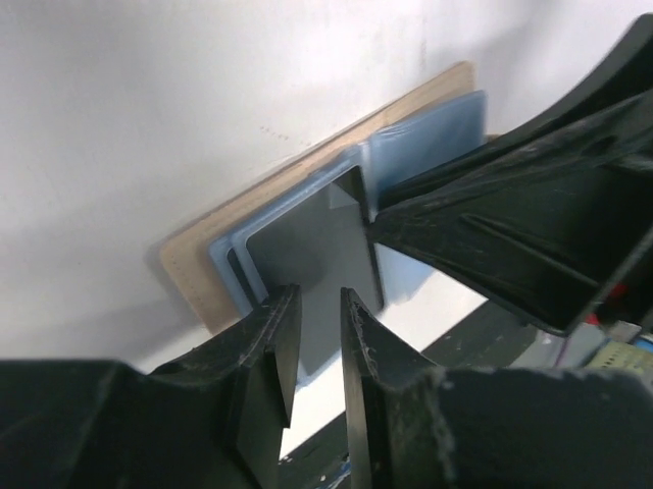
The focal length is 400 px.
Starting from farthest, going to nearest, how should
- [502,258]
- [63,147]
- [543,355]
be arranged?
[543,355] > [502,258] > [63,147]

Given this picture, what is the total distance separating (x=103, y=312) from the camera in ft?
0.404

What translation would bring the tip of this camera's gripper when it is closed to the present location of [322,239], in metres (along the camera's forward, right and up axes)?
(0.008, 0.001, 0.020)

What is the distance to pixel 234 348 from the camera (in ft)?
0.279

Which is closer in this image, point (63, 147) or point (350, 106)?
point (63, 147)

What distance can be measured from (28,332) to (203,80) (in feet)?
0.286

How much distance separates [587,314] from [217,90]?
5.59 inches

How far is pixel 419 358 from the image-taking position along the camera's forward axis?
80 millimetres

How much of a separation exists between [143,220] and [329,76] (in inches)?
3.10

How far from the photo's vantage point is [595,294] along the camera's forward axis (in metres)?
0.133

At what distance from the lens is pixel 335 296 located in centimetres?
17.7

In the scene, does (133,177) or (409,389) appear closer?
(409,389)

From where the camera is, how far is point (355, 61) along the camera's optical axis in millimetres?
144

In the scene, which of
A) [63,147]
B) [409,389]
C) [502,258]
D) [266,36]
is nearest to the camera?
[409,389]

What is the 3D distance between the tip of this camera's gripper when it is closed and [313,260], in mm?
15

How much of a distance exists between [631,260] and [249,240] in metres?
0.123

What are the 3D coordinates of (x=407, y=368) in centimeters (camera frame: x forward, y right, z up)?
(7.5, 1.4, -2.2)

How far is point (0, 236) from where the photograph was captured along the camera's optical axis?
99 mm

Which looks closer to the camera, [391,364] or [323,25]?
[391,364]

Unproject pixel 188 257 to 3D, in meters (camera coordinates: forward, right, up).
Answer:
(0.132, -0.047, -0.003)

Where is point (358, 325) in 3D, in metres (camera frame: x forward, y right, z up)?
(0.100, 0.007, -0.019)

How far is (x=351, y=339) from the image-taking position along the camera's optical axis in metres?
0.092

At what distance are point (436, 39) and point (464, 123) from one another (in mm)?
41

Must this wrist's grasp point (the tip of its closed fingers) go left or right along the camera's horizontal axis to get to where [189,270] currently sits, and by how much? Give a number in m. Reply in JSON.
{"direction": "left", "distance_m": 0.043}

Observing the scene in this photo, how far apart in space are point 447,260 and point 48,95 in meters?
0.136

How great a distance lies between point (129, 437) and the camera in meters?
0.035

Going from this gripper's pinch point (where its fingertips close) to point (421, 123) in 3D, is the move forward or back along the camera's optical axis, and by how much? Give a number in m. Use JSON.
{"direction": "forward", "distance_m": 0.020}
